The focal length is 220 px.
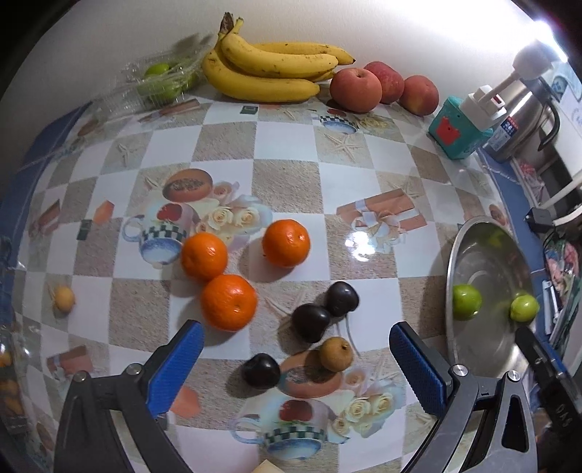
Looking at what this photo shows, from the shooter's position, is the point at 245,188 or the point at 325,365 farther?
the point at 245,188

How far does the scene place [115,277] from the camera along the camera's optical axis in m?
0.16

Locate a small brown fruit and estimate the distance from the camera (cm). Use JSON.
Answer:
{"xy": [336, 354], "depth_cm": 14.3}

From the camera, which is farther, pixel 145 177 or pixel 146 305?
pixel 145 177

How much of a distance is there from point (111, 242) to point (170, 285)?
0.281 ft

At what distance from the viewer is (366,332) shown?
17.2 cm

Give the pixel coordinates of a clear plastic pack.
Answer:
[159, 80]

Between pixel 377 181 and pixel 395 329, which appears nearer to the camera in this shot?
pixel 395 329

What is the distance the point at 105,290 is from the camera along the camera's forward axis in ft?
0.49

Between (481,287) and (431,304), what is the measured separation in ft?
0.32

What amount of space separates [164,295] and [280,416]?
0.13 m

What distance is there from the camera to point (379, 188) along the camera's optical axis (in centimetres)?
22.0

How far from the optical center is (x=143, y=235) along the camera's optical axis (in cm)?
17.1

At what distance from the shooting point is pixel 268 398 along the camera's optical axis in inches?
5.70

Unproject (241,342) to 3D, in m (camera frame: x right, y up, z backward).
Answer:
(-0.040, -0.066, -0.157)

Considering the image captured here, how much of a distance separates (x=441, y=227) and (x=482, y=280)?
0.305 ft

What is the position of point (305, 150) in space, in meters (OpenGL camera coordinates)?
(0.011, 0.114, -0.221)

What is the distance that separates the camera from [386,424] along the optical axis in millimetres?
145

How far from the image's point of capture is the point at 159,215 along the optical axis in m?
0.18

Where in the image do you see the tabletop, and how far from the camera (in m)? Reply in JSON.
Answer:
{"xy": [287, 145], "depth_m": 0.220}
